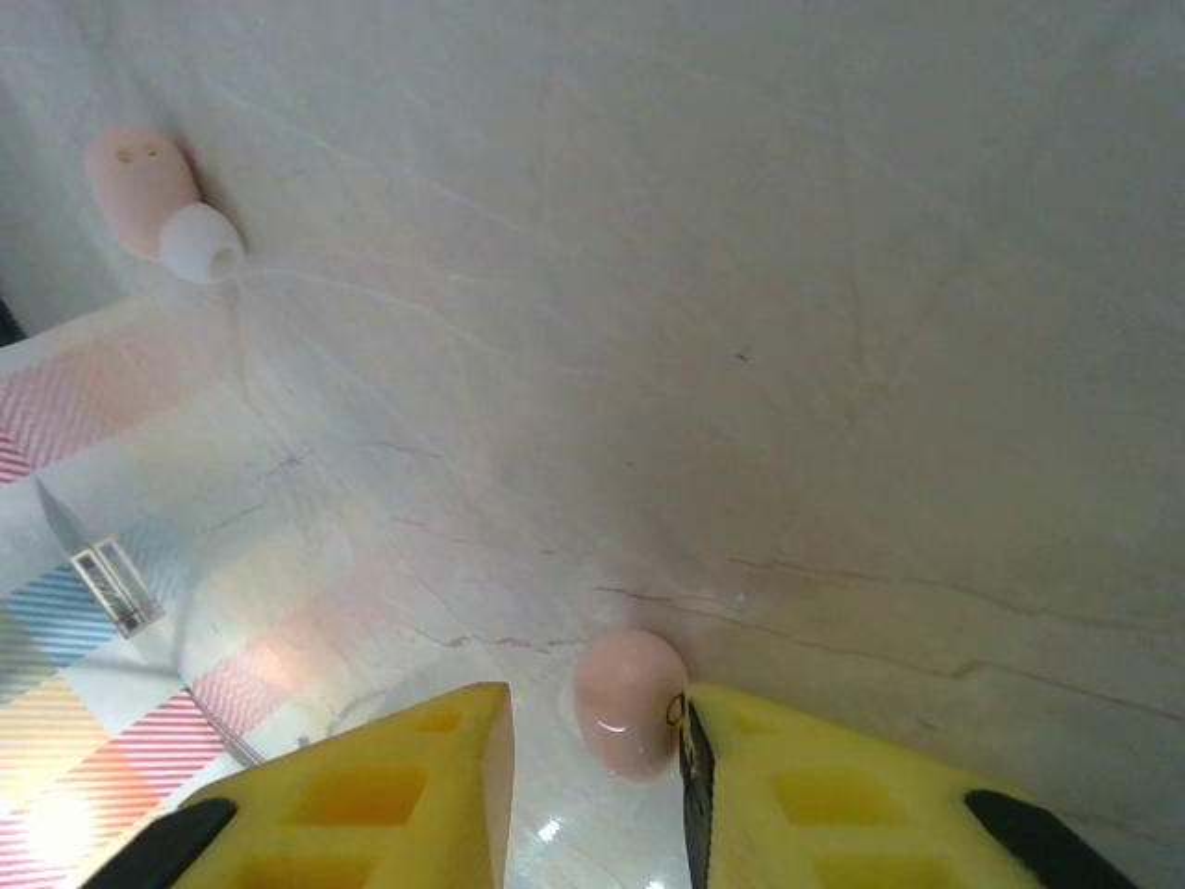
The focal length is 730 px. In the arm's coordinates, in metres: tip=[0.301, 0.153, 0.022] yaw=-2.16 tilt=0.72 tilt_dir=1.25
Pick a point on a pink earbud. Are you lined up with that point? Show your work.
Pink earbud: at (624, 701)
Where the gripper would land if lowered straight down: (606, 710)
Gap right in the picture ≈ 0.002 m
Gap up in the picture ≈ 0.002 m
Picture right, in the arm's axes = (cos(yaw), sin(yaw)) = (cos(-2.16), sin(-2.16)) = (-0.556, -0.831)
Picture up, in the arm's axes = (-sin(yaw), cos(yaw)) = (0.831, -0.556)
Move = gap right * picture right + gap up * picture up = 0.002 * (-0.556, -0.831) + 0.002 * (0.831, -0.556) = (0.001, -0.003) m
Target = tip + move = (0.301, 0.153) + (0.001, -0.003) = (0.302, 0.150) m
Length of the move = sqrt(0.001^2 + (-0.003)^2) = 0.003 m
Lined up (within 0.02 m)? 0.003 < 0.02, so yes
